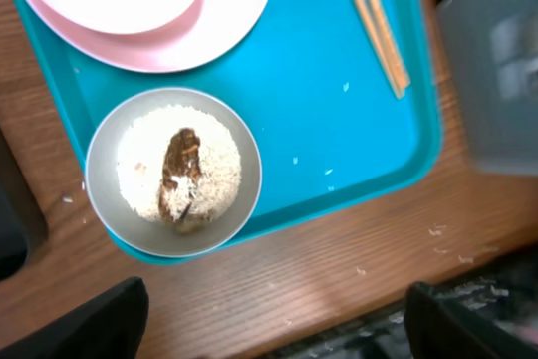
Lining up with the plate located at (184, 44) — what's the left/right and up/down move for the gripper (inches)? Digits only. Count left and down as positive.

[+2.8, -2.2]

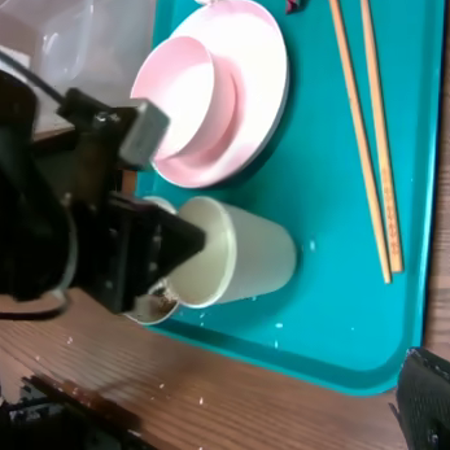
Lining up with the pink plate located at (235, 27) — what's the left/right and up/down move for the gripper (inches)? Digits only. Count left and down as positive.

[-1.3, -2.7]

